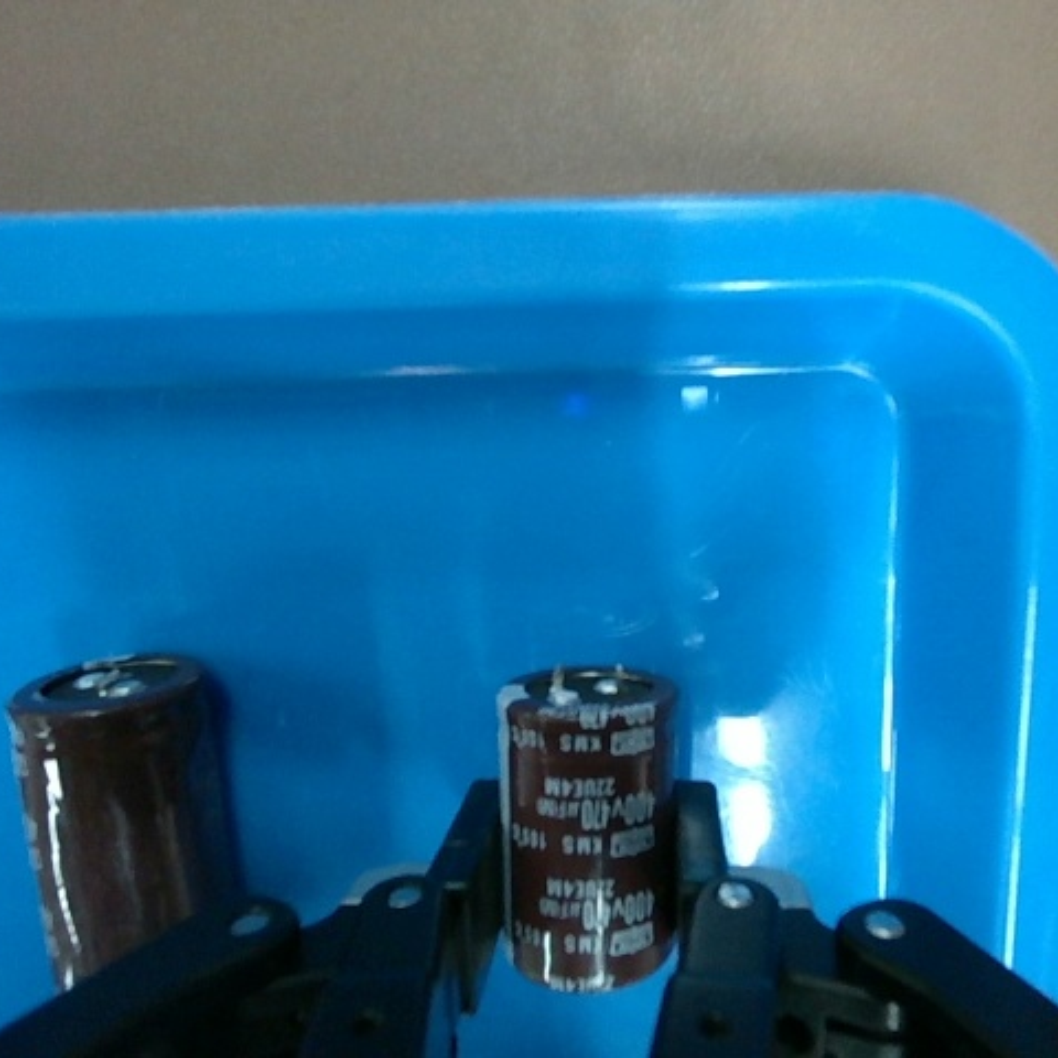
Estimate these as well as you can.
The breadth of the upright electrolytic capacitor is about 2.7 cm.
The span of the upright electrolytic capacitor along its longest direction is 5.0 cm.
